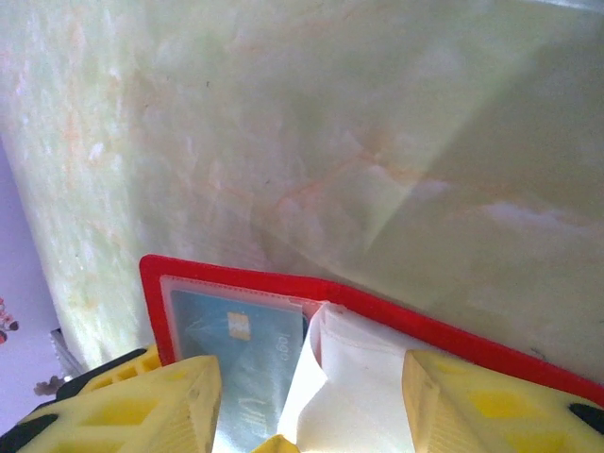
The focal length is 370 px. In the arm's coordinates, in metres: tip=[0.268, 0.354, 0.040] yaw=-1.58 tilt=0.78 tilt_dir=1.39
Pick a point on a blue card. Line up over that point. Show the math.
Blue card: pixel (236, 351)
Going straight down, the gripper lands at: (346, 345)
Error right in the picture ≈ -0.046 m
Error up in the picture ≈ -0.021 m
Picture right, in the arm's axes = (cos(yaw), sin(yaw)) = (cos(-1.58), sin(-1.58)) = (-0.009, -1.000)
Picture up, in the arm's axes = (-sin(yaw), cos(yaw)) = (1.000, -0.009)
Move = error right * picture right + error up * picture up = -0.046 * (-0.009, -1.000) + (-0.021) * (1.000, -0.009) = (-0.021, 0.046) m
New position = tip + move = (0.268, 0.354) + (-0.021, 0.046) = (0.247, 0.400) m
Distance to move = sqrt((-0.021)^2 + 0.046^2) = 0.051 m
Lined up before moving (within 0.02 m)? 0.051 >= 0.02, so no
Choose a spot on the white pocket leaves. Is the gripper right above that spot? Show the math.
White pocket leaves: pixel (377, 387)
Going straight down, the gripper lands at: (346, 345)
Error right in the picture ≈ 0.009 m
Error up in the picture ≈ -0.010 m
Picture right, in the arm's axes = (cos(yaw), sin(yaw)) = (cos(-1.58), sin(-1.58)) = (-0.009, -1.000)
Picture up, in the arm's axes = (-sin(yaw), cos(yaw)) = (1.000, -0.009)
Move = error right * picture right + error up * picture up = 0.009 * (-0.009, -1.000) + (-0.010) * (1.000, -0.009) = (-0.010, -0.009) m
New position = tip + move = (0.268, 0.354) + (-0.010, -0.009) = (0.258, 0.345) m
Distance to move = sqrt((-0.010)^2 + (-0.009)^2) = 0.013 m
Lined up (within 0.02 m)? 0.013 < 0.02, so yes
